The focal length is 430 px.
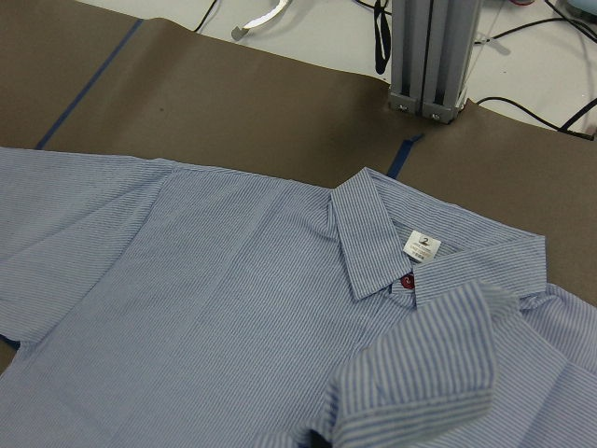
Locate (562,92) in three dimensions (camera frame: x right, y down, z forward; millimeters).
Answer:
(320, -158, 524)

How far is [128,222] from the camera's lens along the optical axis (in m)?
0.44

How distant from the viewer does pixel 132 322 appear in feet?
1.29

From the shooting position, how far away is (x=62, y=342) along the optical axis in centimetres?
39.7

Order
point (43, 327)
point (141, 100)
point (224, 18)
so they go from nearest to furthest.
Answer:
point (43, 327) → point (141, 100) → point (224, 18)

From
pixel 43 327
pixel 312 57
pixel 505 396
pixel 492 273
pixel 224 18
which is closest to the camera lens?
pixel 505 396

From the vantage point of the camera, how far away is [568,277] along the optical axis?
342 millimetres

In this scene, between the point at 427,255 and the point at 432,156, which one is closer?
the point at 427,255

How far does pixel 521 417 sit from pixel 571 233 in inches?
6.06

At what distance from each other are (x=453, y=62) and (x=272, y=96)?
0.660ft

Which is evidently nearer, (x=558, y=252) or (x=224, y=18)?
(x=558, y=252)

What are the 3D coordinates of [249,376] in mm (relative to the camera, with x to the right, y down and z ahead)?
(-41, 125, 351)

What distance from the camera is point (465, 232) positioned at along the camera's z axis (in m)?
0.37

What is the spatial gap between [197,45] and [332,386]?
0.48 m

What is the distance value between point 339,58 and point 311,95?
191 millimetres

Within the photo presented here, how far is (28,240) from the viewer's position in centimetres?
45.5

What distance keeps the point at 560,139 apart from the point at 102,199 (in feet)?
1.49

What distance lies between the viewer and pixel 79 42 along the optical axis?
1.905 ft

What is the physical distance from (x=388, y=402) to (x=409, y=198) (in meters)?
0.24

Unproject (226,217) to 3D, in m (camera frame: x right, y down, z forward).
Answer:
(-0.072, -0.006, 0.422)

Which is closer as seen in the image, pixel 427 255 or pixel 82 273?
pixel 427 255

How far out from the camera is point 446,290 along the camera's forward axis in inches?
13.82

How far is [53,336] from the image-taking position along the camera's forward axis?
0.40 meters
